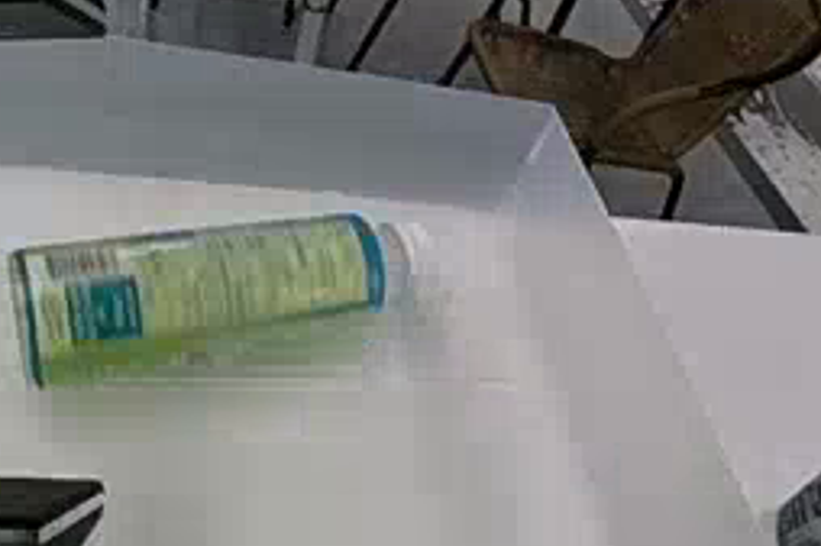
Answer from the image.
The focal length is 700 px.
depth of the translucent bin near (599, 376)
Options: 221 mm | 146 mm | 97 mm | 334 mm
334 mm
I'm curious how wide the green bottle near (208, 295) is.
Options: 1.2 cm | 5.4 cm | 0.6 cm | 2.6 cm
5.4 cm
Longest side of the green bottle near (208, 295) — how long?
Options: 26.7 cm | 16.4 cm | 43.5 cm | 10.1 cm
16.4 cm
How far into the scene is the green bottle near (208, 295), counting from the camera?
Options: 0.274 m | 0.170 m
0.274 m
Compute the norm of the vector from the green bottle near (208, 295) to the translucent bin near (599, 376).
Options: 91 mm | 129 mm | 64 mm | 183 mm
183 mm
